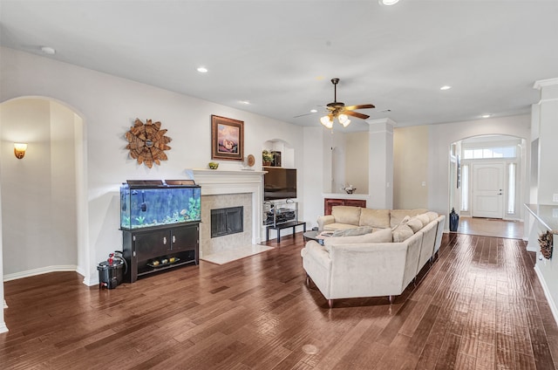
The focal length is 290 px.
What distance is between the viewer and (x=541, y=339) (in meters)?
2.60

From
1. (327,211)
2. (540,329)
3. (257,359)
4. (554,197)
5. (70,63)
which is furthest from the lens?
(327,211)

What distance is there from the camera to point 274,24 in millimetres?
2770

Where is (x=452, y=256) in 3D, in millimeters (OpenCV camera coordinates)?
(3207, 1317, 5395)

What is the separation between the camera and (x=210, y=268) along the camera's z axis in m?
4.68

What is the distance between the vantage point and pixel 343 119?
159 inches

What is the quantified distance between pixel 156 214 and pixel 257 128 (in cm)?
313

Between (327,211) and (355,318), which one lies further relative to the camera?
(327,211)

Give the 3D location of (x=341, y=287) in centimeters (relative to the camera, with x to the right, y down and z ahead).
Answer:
(70, 114, 325)

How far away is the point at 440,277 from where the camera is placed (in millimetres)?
4230

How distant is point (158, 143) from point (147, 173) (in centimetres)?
50

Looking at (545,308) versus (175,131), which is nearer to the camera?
(545,308)

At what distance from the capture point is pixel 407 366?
222 centimetres

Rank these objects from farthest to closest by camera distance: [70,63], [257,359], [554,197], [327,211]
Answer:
[327,211] → [554,197] → [70,63] → [257,359]

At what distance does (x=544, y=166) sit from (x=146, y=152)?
20.2ft

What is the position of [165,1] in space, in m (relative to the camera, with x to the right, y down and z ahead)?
(-0.95, -1.53, 2.43)

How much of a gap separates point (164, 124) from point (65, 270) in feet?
8.94

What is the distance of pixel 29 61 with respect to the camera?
11.2 feet

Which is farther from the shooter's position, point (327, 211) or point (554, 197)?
point (327, 211)

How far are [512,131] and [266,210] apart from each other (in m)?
6.06

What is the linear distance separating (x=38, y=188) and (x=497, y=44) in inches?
247

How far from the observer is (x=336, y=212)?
6.72 metres

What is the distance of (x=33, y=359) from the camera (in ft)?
7.64
